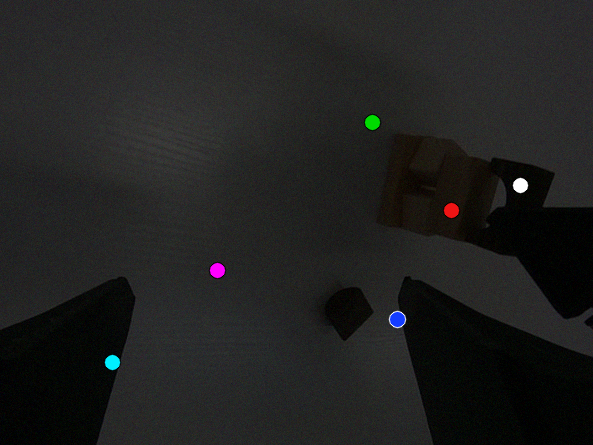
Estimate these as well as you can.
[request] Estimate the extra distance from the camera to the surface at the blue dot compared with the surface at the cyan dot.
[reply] 28.2 centimeters
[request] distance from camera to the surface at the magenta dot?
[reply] 30.7 centimeters
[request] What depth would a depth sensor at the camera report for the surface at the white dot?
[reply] 29.2 centimeters
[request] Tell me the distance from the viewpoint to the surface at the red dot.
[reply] 32.6 centimeters
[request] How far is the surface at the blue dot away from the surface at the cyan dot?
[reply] 32.0 centimeters
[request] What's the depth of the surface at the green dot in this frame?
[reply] 35.1 centimeters
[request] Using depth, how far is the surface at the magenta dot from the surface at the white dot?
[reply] 20.6 centimeters
